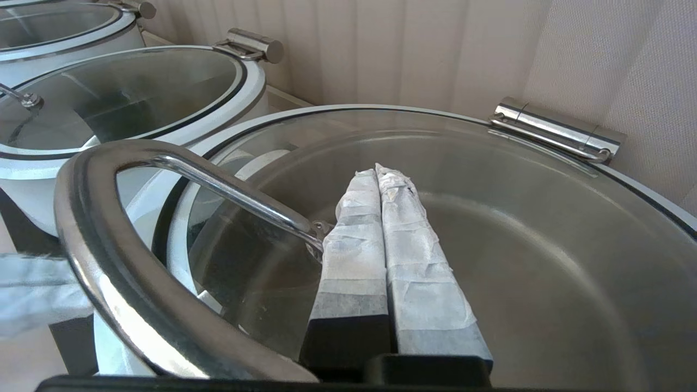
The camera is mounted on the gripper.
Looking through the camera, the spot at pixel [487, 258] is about 0.293 meters away.
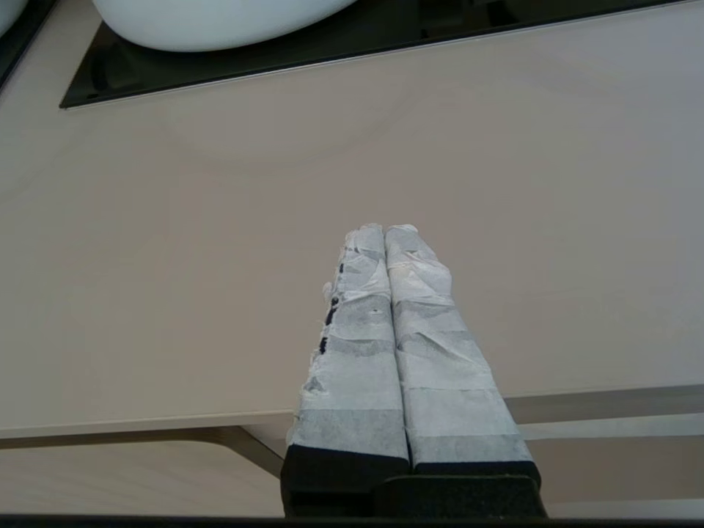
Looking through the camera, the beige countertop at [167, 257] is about 0.303 meters away.
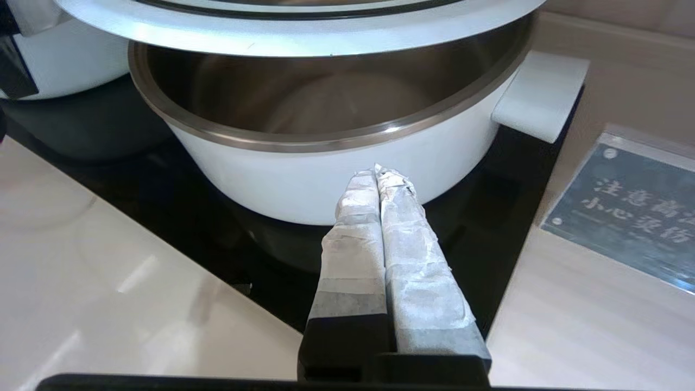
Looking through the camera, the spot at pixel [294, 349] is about 0.242 meters away.
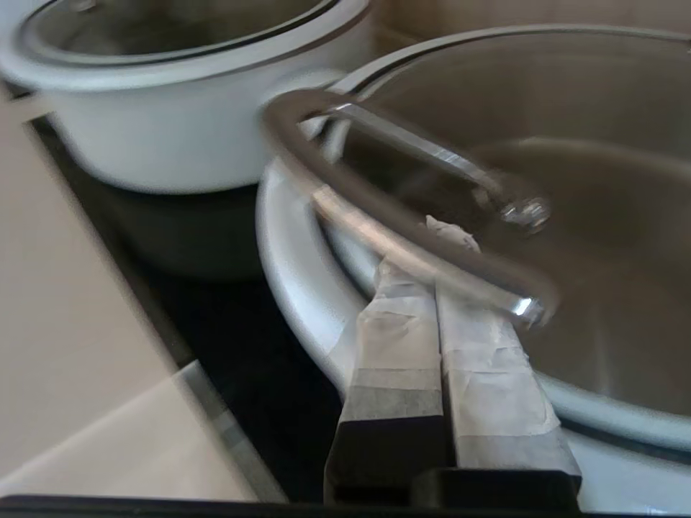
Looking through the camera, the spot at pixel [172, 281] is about 0.346 meters away.
